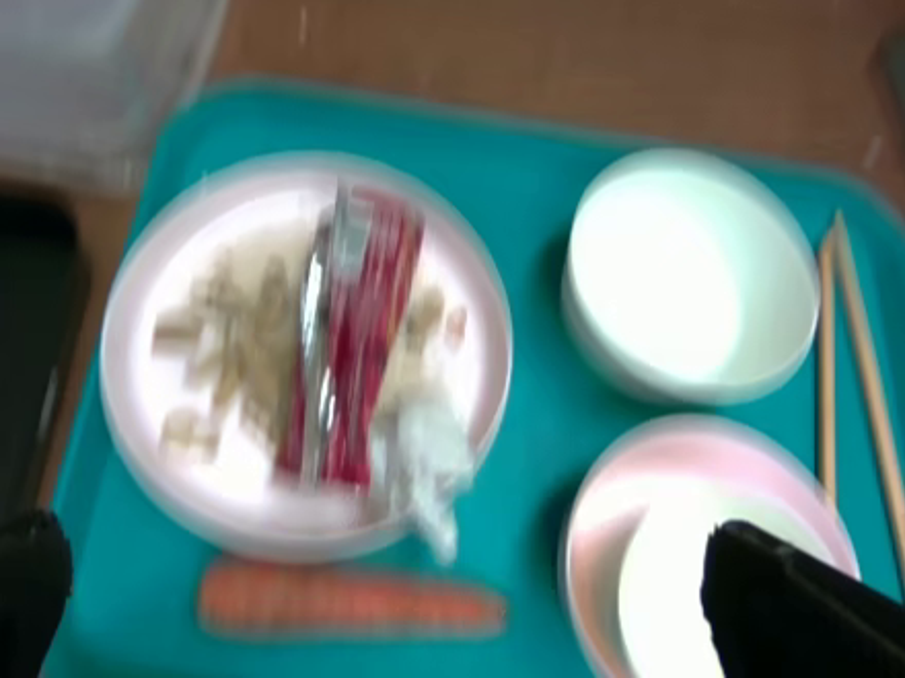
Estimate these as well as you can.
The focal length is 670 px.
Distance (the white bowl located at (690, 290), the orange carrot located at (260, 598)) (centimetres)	26.0
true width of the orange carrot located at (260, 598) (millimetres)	24
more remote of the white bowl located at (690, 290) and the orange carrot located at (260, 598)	white bowl
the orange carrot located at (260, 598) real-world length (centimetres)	12.6
